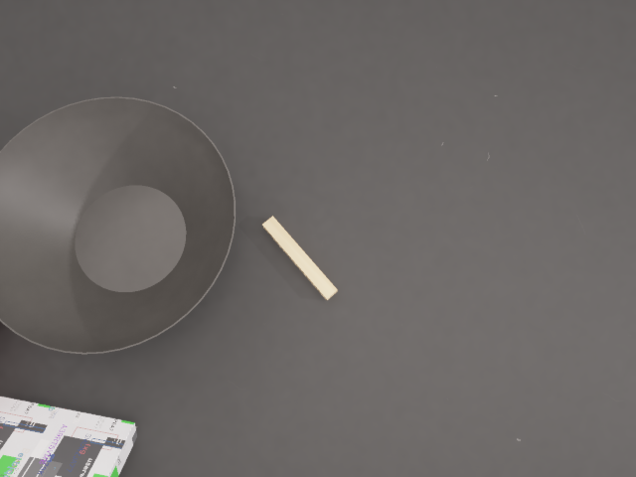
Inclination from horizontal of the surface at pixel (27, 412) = 39°
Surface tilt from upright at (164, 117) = 32°
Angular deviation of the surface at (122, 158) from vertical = 44°
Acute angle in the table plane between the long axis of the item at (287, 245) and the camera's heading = 40°
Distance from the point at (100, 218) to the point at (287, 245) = 0.177m
